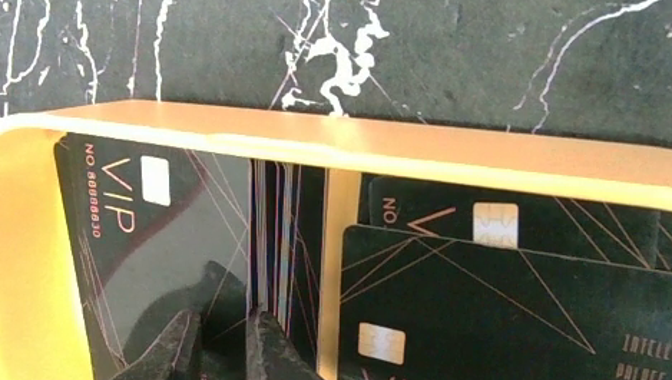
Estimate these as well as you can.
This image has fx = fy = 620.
dist the surface at (353, 46) to the surface at (42, 218) (centimeters):
9
3D distance between the surface at (189, 168) and the surface at (635, 32) (centimeters):
9
the surface at (353, 46) camera distance (centimeters):
14
